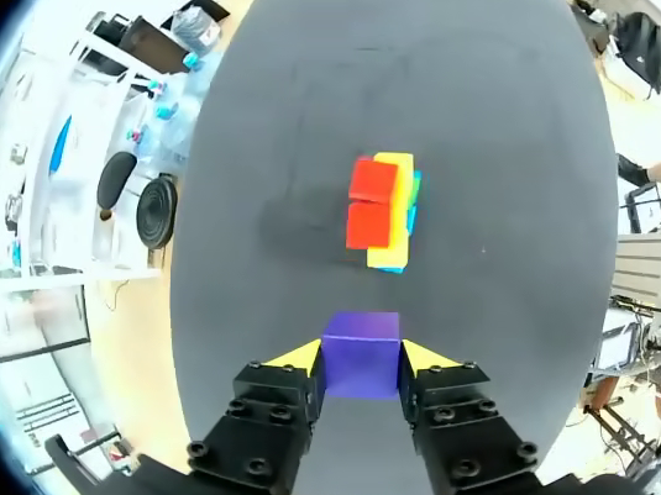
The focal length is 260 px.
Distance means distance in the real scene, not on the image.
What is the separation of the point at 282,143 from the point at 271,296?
0.203 metres

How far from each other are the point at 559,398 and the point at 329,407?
13.15 inches

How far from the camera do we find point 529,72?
0.225 meters

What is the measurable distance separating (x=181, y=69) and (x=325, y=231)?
1.714 m

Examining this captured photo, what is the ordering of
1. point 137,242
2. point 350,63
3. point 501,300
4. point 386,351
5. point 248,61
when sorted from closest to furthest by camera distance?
point 386,351 < point 501,300 < point 350,63 < point 248,61 < point 137,242

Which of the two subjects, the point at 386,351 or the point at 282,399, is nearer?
the point at 282,399

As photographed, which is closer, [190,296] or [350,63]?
[350,63]

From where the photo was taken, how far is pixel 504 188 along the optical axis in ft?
0.808

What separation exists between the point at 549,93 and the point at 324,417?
1.859 feet

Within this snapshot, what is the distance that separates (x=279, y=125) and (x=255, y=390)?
34.0cm

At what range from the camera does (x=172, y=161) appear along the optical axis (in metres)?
1.063

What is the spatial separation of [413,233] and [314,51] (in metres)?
0.317

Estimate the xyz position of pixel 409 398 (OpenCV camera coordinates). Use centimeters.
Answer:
(2.5, 5.0, 7.3)

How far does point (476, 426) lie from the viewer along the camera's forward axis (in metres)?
0.050

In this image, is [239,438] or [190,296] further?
[190,296]

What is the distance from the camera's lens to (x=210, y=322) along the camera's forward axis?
361mm

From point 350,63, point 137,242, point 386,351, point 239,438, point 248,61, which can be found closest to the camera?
point 239,438

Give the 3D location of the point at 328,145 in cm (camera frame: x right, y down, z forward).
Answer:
(-0.5, -12.8, 30.9)

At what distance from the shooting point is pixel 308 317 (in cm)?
31.5

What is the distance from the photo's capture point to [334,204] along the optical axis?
1.004 ft

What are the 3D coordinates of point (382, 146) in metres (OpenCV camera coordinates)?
(0.060, -0.121, 0.289)

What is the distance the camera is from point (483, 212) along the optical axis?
255 millimetres

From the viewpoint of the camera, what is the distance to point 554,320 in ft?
0.733
